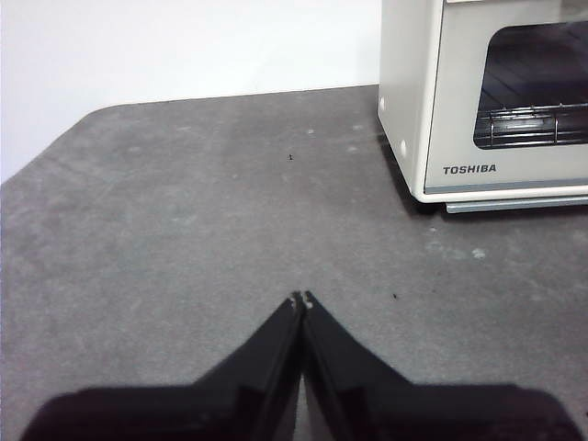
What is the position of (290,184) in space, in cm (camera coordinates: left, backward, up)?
(1.1, -45.0, 4.0)

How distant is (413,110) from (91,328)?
289mm

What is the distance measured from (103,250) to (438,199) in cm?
29.5

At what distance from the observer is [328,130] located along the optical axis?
570 mm

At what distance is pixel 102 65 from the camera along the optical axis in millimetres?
701

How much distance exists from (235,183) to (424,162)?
214 mm

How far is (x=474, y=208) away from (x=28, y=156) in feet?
2.591

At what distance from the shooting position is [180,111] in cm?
69.0

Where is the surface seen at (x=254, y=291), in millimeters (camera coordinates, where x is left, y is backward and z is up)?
(35, -312, -53)

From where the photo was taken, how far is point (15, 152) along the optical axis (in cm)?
77.5

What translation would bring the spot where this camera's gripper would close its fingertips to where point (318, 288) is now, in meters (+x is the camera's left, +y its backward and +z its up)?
(-0.012, -0.186, -0.021)

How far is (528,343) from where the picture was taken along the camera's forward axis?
0.255 meters

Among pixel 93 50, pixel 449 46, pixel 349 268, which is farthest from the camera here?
pixel 93 50

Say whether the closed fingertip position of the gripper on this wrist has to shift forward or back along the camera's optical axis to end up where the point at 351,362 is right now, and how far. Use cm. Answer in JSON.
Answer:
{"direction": "back", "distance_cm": 3.8}

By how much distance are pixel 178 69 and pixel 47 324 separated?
525 mm

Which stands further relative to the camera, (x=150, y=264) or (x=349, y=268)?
(x=150, y=264)

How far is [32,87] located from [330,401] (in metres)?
0.831

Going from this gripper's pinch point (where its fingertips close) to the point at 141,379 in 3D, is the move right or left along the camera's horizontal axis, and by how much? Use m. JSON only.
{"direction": "left", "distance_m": 0.097}

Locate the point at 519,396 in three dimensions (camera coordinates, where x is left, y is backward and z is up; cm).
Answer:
(-2.8, -5.4, -2.3)

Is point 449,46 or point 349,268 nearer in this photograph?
point 449,46

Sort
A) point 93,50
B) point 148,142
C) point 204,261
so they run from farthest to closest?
point 93,50 > point 148,142 > point 204,261

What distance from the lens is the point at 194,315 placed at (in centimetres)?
29.6

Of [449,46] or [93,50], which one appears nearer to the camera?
[449,46]

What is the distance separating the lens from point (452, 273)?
0.313 meters

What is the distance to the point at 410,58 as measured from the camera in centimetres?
33.0

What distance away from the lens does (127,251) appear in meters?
0.369

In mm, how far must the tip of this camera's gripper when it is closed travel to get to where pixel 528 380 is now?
179
